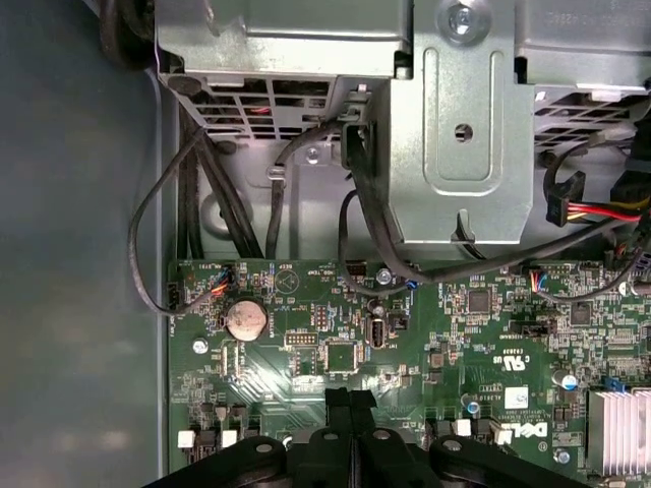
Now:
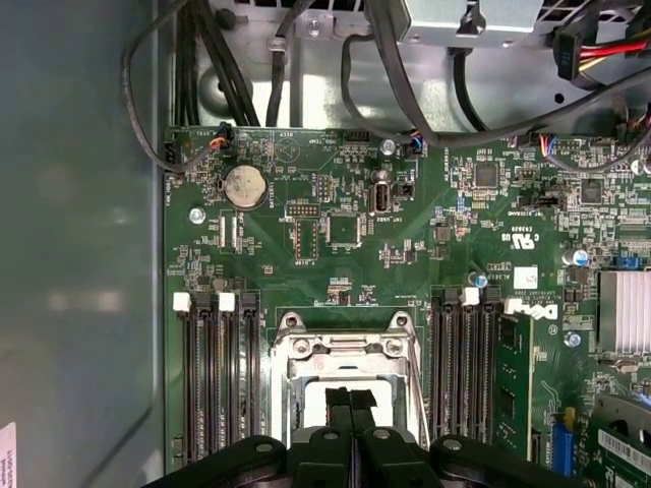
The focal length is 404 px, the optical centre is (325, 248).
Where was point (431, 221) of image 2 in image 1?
[425, 346]
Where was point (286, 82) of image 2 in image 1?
[285, 206]
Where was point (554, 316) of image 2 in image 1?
[544, 434]
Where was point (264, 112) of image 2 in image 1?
[264, 237]
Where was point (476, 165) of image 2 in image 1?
[469, 291]
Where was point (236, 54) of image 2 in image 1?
[236, 178]
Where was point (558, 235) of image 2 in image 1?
[549, 356]
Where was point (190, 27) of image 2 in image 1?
[192, 158]
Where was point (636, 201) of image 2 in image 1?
[623, 322]
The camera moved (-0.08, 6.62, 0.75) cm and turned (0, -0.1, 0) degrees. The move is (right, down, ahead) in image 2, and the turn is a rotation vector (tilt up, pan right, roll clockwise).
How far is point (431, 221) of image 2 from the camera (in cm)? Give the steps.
Same point in image 1: (425, 346)
Lens distortion: small
Corrected for the turn = (425, 346) rotated by (0, 0.1, 0) degrees = (426, 346)
Disparity in y = 346 - 221 = 125 px
Pixels from centre = 346 - 248 = 98 px
Depth = (focal length * move down - pixels from centre * move ahead) / disparity = (404 * 6.62 - 98 * 0.75) / 125 = (2674.48 - 73.5) / 125 = 2600.98 / 125 = 20.8 cm
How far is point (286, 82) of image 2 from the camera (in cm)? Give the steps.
Same point in image 1: (285, 206)
Lens distortion: small
Corrected for the turn = (285, 206) rotated by (0, 0.1, 0) degrees = (286, 206)
Disparity in y = 206 - 82 = 124 px
Pixels from centre = 206 - 248 = -42 px
Depth = (focal length * move down - pixels from centre * move ahead) / disparity = (404 * 6.62 - (-42) * 0.75) / 124 = (2674.48 - (-31.5)) / 124 = 2705.98 / 124 = 21.8 cm
